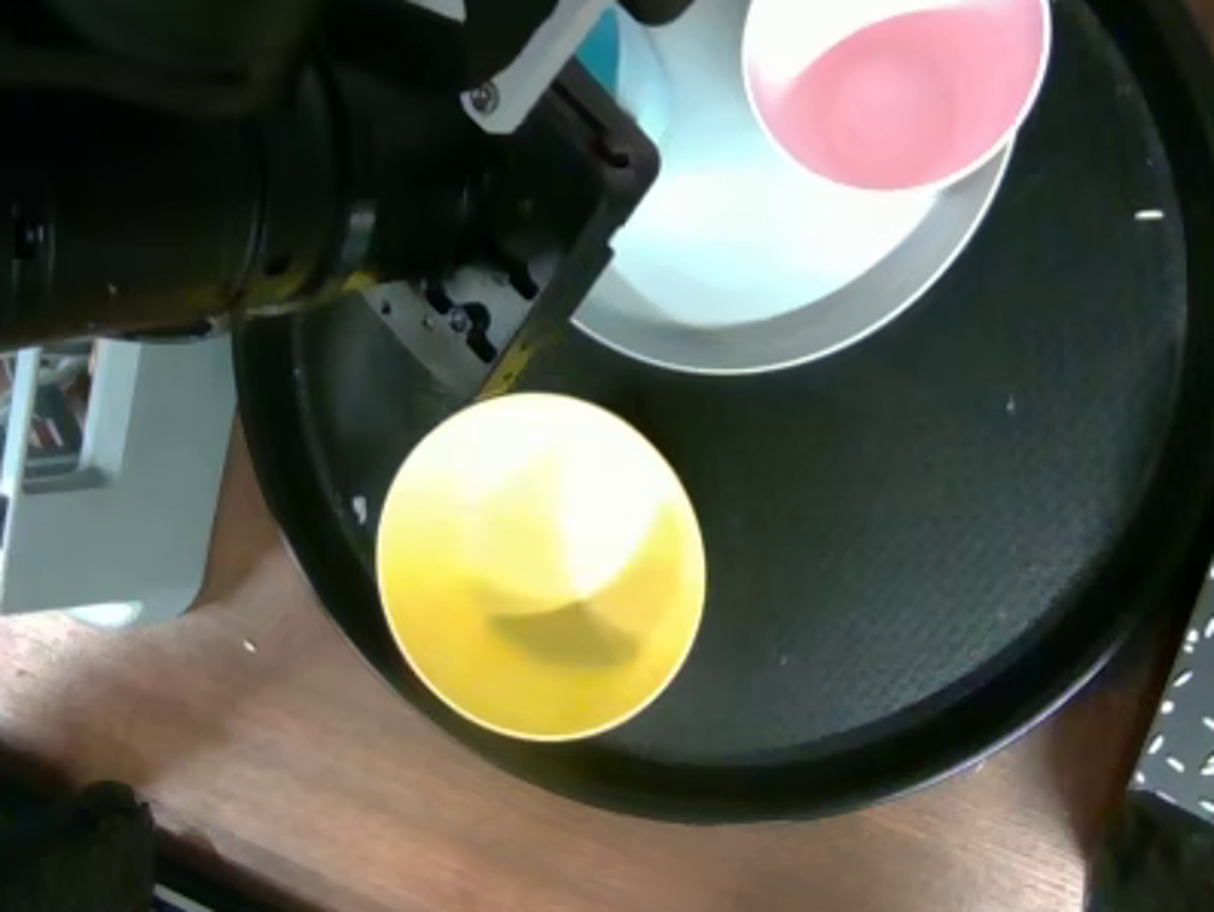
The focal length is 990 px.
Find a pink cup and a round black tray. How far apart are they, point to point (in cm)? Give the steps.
Pink cup: at (901, 16), depth ≈ 31.6 cm
Round black tray: at (953, 483), depth ≈ 34.7 cm
Gap across the image ≈ 15.2 cm
Depth gap = 34.7 − 31.6 = 3.1 cm
Straight-line distance = √(gap across the image² + depth gap²) = √(15.2² + 3.1²) = 15.5 cm
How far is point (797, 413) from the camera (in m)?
0.36
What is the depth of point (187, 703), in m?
0.45
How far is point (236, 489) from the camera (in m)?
0.43
